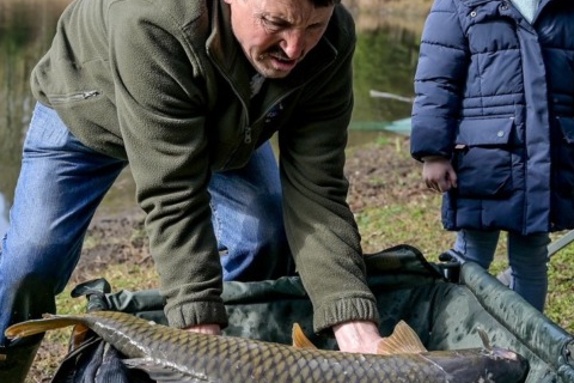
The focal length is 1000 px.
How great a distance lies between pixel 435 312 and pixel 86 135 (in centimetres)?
126

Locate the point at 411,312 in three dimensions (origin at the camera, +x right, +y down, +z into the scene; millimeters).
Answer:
(408, 399, 3365)

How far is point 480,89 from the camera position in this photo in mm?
3868

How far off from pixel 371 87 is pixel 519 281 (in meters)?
13.0

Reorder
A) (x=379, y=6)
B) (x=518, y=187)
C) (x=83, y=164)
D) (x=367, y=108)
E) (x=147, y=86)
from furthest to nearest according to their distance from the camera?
(x=379, y=6) → (x=367, y=108) → (x=518, y=187) → (x=83, y=164) → (x=147, y=86)

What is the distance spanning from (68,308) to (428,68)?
2.84 meters

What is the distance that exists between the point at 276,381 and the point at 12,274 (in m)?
1.00

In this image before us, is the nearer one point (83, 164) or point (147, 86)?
point (147, 86)

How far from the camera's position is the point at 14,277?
3058mm

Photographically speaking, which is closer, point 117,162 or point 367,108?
point 117,162

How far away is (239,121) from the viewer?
281cm

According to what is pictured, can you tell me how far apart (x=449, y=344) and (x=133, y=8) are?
1.44m

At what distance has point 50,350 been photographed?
465 centimetres

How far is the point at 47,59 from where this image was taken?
10.6 feet

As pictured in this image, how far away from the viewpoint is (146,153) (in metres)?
2.70

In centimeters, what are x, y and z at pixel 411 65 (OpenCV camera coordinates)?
(244, -249, 1996)

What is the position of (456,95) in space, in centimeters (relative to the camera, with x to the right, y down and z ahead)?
(64, -37, 390)

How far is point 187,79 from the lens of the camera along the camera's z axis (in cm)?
263

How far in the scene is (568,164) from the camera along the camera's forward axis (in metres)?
3.89

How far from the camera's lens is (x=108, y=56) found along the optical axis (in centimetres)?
284

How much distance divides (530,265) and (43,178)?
1946 millimetres

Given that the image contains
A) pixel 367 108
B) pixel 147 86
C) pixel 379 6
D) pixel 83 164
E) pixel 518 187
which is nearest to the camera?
pixel 147 86
